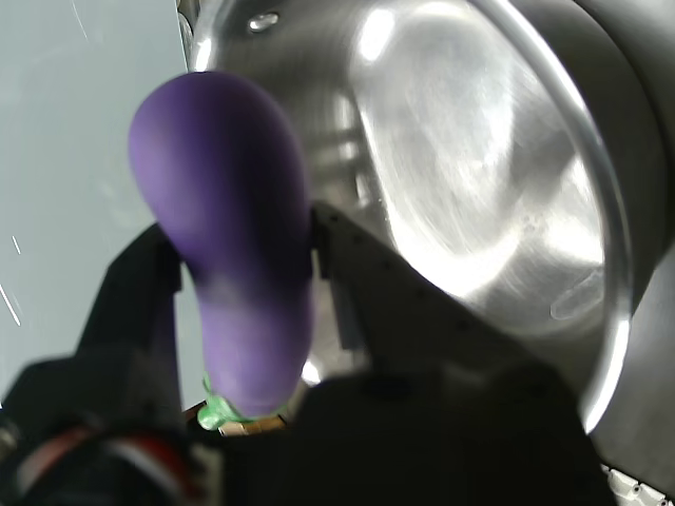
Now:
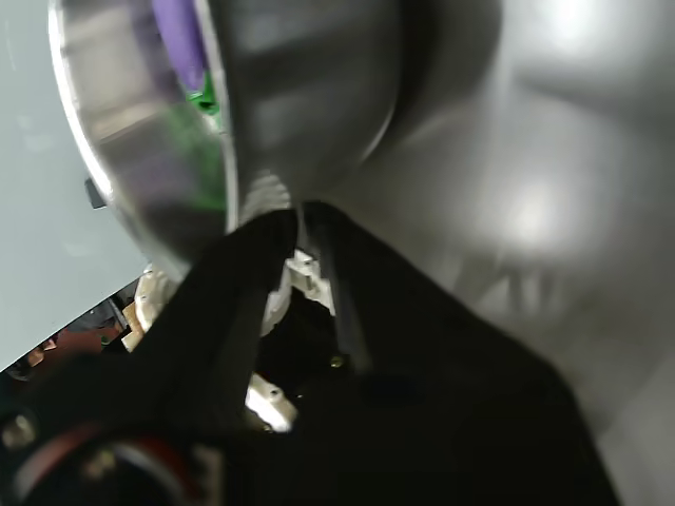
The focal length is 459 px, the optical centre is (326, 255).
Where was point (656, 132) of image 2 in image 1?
out of view
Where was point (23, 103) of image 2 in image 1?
[124, 190]
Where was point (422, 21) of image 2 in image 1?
[669, 207]
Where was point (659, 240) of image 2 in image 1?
out of view
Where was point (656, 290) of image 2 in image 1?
out of view
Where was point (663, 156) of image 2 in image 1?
out of view
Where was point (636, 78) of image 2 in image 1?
out of view
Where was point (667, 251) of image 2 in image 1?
out of view
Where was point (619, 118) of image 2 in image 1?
out of view
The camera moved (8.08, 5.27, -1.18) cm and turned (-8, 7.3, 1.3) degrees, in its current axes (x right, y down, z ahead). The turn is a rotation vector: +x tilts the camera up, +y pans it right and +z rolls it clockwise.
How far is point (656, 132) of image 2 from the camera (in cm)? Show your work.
In image 1: out of view, so can't triangulate
Estimated depth ≈ 11.4 cm
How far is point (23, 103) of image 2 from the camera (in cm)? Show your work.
In image 1: (124, 190)
Lens distortion: too large to triangulate
Estimated depth ≈ 36.6 cm
